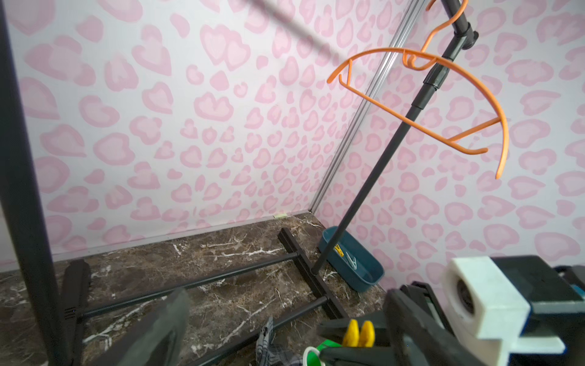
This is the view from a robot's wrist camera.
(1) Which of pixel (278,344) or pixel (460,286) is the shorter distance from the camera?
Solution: pixel (460,286)
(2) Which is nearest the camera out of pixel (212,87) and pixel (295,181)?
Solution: pixel (212,87)
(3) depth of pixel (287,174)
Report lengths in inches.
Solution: around 32.3in
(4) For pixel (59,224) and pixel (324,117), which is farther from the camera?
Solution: pixel (324,117)
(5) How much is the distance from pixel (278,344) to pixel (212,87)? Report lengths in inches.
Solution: around 23.2in
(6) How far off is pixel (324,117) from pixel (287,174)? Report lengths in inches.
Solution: around 9.7in
